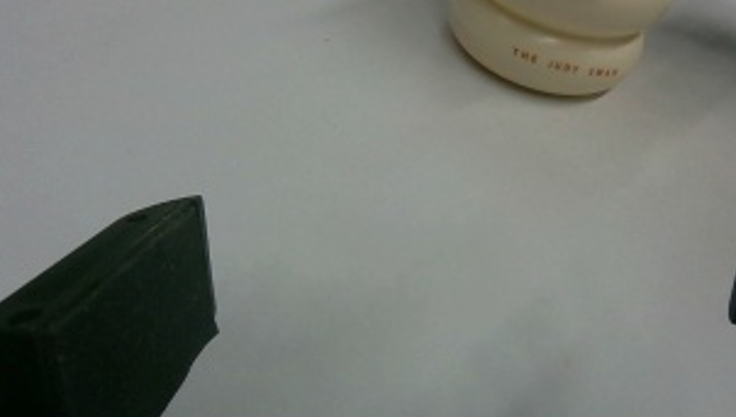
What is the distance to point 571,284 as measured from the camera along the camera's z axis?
0.588 feet

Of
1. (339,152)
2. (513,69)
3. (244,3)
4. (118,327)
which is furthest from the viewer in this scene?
(244,3)

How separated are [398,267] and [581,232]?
75 millimetres

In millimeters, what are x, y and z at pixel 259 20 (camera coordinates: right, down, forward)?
(-52, -91, 261)

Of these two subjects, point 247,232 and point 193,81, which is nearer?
point 247,232

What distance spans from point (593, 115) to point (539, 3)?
0.216ft

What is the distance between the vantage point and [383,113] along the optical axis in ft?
0.745

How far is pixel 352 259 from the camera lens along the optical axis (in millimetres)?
175

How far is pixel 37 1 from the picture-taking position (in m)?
0.247

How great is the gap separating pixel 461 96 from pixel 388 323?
12.5 cm

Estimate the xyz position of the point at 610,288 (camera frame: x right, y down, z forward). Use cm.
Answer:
(8.6, 2.9, 18.0)

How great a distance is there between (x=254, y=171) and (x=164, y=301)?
0.123 metres

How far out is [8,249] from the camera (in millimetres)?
163

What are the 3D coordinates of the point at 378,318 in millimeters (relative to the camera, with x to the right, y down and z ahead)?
(4, 33, 162)

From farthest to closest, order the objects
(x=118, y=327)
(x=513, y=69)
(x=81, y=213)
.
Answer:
(x=513, y=69)
(x=81, y=213)
(x=118, y=327)

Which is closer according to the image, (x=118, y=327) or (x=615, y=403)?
(x=118, y=327)

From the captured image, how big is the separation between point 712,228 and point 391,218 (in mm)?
137

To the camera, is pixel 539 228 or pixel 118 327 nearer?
pixel 118 327

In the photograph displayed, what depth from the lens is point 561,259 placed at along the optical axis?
18.6 centimetres

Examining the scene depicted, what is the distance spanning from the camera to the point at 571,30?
0.718 ft

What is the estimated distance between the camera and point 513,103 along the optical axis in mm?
245

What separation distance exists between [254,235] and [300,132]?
5.3 cm

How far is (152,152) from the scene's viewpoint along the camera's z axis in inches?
7.69
